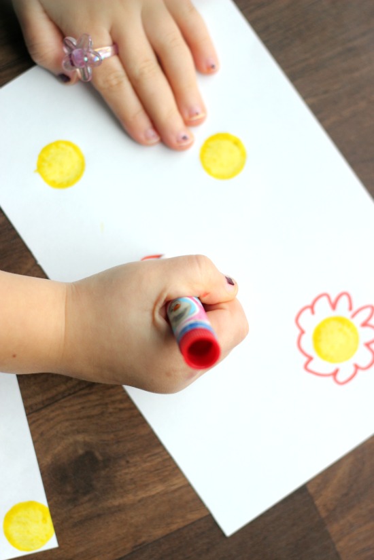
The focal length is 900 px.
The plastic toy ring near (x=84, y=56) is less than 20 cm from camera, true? No.
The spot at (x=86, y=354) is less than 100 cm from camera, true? Yes.
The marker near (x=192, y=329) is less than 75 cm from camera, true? Yes.
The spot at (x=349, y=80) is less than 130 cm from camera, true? Yes.
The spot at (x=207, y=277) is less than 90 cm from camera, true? Yes.
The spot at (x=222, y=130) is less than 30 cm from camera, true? No.
